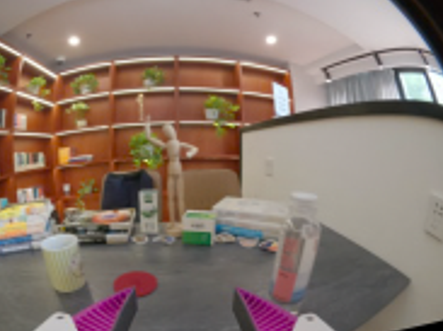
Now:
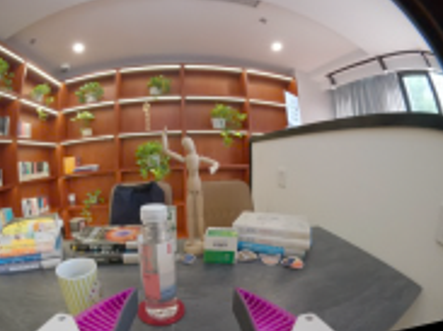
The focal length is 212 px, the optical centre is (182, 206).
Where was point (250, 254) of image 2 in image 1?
[229, 237]
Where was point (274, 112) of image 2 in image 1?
[267, 103]
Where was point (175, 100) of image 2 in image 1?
[169, 91]
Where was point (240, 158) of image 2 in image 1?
[233, 148]
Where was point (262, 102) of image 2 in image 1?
[256, 94]
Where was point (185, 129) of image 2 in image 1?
[178, 119]
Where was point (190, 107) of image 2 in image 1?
[183, 98]
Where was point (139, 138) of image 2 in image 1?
[132, 129]
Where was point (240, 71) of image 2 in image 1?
[235, 63]
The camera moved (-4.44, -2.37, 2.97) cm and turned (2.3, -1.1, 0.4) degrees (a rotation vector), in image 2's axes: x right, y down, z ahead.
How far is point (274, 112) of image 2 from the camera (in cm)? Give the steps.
Match in image 1: (267, 103)
Lens distortion: too large to triangulate
Estimated depth ~ 255.3 cm
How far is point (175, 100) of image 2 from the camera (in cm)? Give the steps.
Match in image 1: (169, 91)
Lens distortion: too large to triangulate
Estimated depth ~ 240.8 cm
